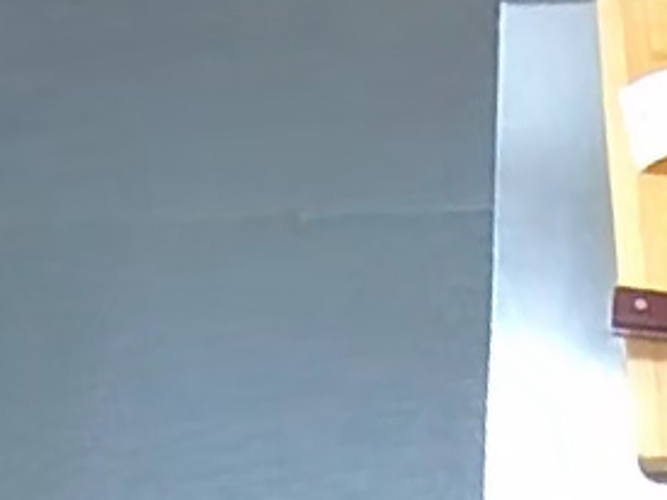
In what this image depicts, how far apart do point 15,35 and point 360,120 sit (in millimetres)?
580

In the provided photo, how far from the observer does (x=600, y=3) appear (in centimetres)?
104.5

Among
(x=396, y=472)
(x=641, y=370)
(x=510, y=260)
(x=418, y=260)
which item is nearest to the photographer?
(x=641, y=370)

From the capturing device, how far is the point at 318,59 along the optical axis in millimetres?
2272

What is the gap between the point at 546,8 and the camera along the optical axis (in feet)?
3.54

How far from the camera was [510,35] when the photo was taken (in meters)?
1.08

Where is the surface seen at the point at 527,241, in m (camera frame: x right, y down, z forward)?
(0.134, -0.006, 0.946)

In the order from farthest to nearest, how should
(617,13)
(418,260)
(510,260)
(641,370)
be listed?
1. (418,260)
2. (617,13)
3. (510,260)
4. (641,370)

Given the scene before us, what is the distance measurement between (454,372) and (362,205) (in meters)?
0.34

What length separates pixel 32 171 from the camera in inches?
89.36

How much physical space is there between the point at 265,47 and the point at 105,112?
27.5 cm

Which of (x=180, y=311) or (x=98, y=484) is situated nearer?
(x=98, y=484)

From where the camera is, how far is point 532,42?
3.470ft

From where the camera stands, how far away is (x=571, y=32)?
104.2 cm

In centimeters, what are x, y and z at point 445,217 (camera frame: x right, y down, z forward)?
(16.4, -4.8, 202.3)

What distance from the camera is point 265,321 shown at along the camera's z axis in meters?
2.02

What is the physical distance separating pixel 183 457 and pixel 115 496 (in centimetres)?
9.9

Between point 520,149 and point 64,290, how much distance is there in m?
1.23

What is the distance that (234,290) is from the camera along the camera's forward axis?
2062 mm

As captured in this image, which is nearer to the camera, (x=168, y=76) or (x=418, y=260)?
(x=418, y=260)

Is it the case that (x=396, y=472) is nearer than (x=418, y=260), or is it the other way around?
(x=396, y=472)

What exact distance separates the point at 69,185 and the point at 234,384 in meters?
0.49

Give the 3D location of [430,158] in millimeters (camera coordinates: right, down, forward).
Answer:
(148, -138, 2095)
